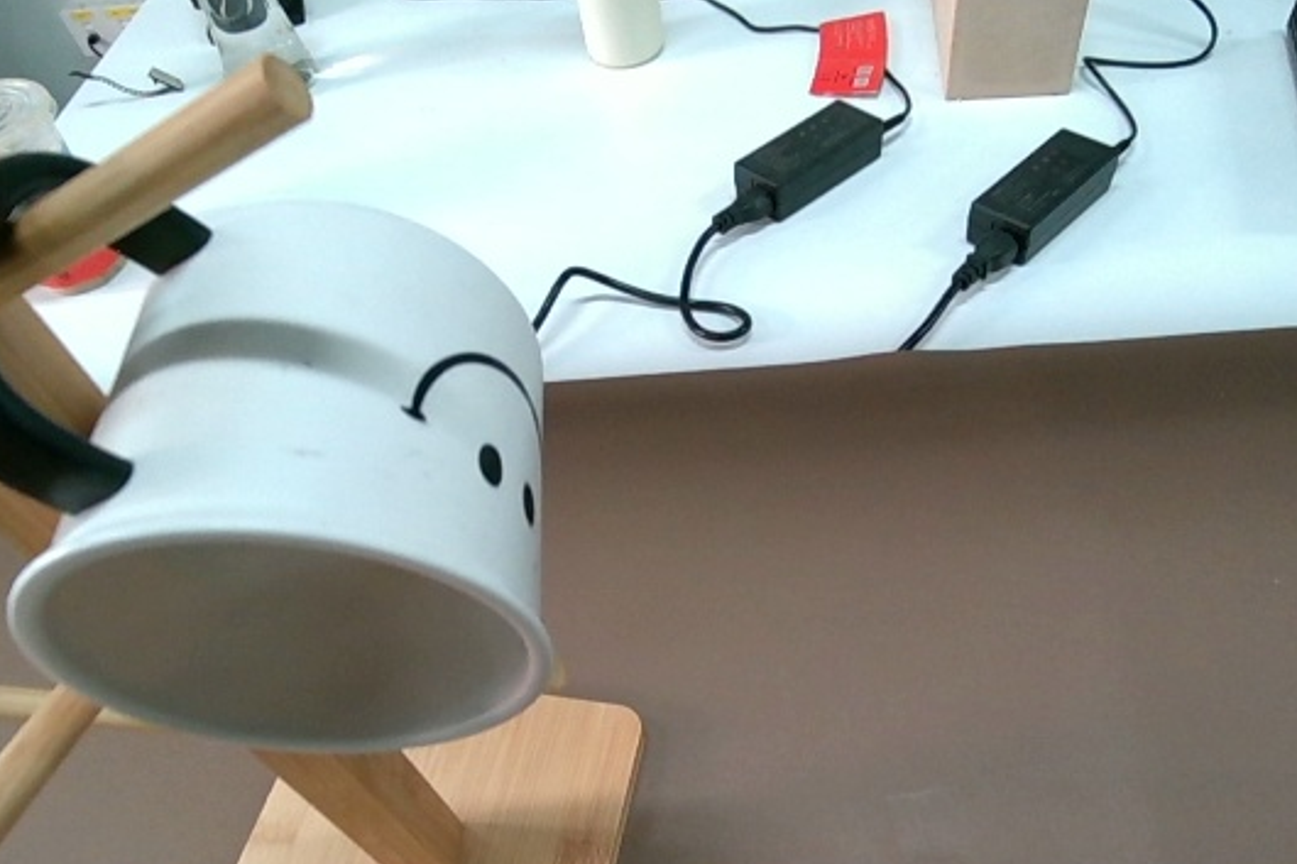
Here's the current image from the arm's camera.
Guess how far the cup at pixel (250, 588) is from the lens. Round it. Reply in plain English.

8 inches.

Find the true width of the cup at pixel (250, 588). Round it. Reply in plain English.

My estimate is 4 inches.

